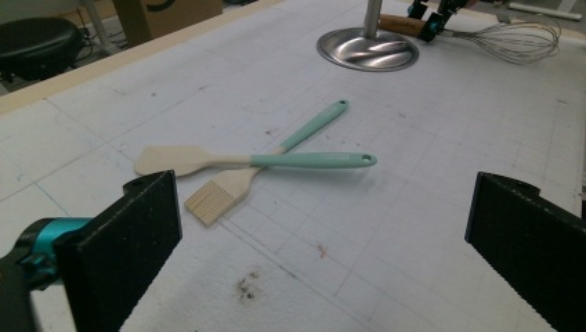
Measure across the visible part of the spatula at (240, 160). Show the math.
Actual size ≈ 21.2 cm
Endpoints: (137, 160), (376, 160)
Size in pixels = 376 - 137 = 239 px
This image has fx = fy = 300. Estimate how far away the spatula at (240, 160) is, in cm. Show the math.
Distance = focal length · actual size / size in pixels = 300 · 21.2 / 239 = 26.6 cm
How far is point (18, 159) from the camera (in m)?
0.27
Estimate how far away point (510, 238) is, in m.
0.08
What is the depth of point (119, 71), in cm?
39.0
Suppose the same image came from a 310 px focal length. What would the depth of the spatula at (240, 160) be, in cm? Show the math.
Distance = focal length · actual size / size in pixels = 310 · 21.2 / 239 = 27.5 cm
